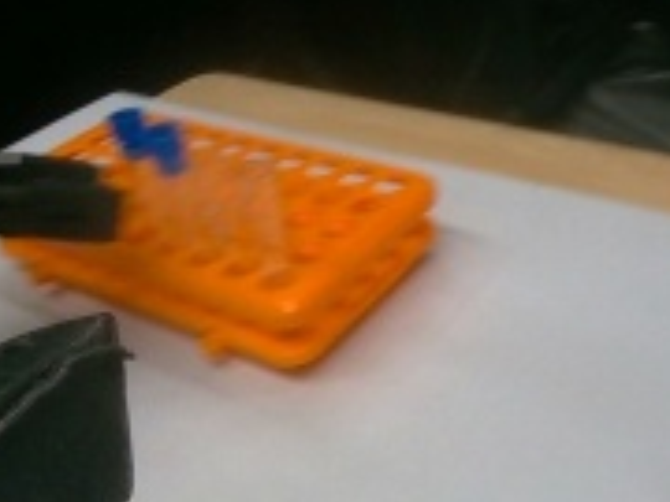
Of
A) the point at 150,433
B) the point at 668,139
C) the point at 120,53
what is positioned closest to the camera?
the point at 150,433

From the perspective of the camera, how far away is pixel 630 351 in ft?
1.154

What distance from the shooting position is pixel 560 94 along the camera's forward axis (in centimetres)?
187.9

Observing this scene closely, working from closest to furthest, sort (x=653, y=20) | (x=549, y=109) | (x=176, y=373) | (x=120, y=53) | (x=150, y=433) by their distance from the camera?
(x=150, y=433), (x=176, y=373), (x=120, y=53), (x=549, y=109), (x=653, y=20)

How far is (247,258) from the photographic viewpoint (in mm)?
382

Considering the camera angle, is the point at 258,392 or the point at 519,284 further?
the point at 519,284

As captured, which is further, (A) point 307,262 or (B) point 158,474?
(A) point 307,262

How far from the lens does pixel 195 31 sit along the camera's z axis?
1.651 m

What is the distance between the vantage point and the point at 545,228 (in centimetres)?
44.3

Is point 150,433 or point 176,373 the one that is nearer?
point 150,433

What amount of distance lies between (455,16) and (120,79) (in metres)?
0.643

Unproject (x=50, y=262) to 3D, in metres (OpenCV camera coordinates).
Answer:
(-0.153, 0.007, 0.463)

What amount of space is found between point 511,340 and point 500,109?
1.425m

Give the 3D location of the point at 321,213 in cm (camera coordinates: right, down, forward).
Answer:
(-0.5, -1.8, 40.6)

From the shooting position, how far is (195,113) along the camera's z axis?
668 mm

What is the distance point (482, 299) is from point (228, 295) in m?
0.126

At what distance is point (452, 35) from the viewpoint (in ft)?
5.371

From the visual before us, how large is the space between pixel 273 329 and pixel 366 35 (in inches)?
57.11

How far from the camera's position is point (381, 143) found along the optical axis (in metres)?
0.605

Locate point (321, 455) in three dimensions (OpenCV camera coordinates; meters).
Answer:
(-0.005, 0.086, 0.336)

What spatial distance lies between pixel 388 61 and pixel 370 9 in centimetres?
11.2

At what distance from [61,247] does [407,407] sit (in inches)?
8.34

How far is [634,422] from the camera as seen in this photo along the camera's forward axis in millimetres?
318
